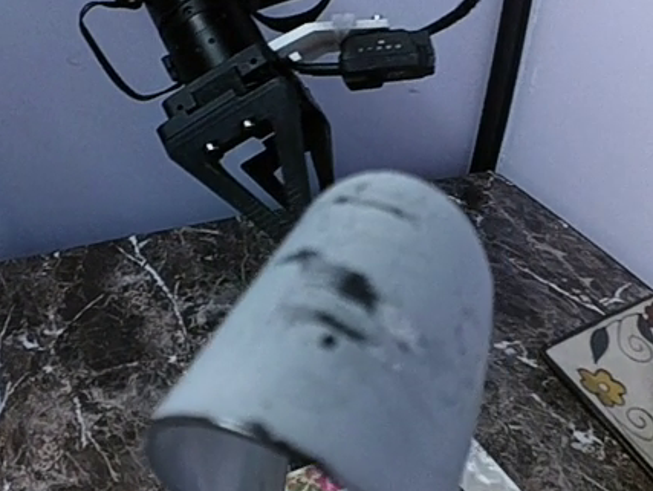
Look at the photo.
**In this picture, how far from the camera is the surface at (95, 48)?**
46.0 centimeters.

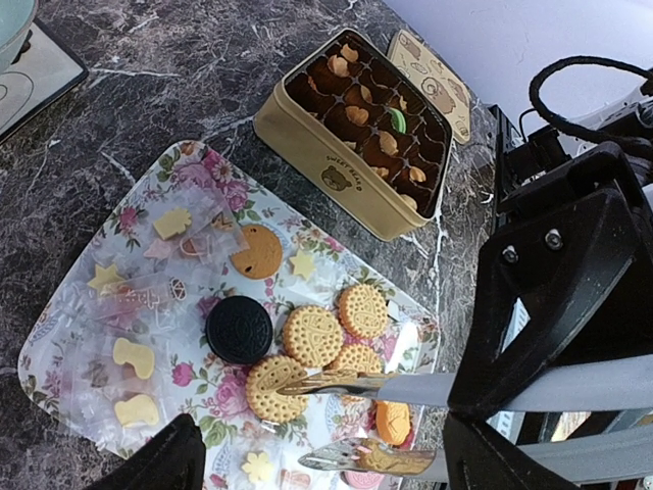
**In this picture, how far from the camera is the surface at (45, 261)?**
17.7 centimeters.

